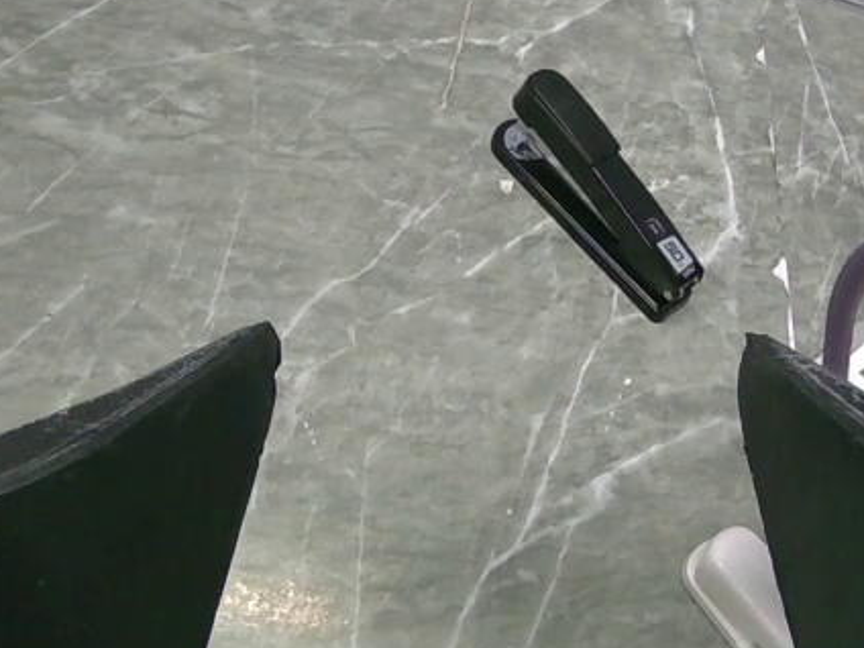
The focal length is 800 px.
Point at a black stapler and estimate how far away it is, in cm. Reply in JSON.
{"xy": [561, 151], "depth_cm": 44.2}
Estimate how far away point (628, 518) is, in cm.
38.0
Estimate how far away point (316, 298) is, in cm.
40.2
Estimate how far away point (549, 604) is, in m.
0.35
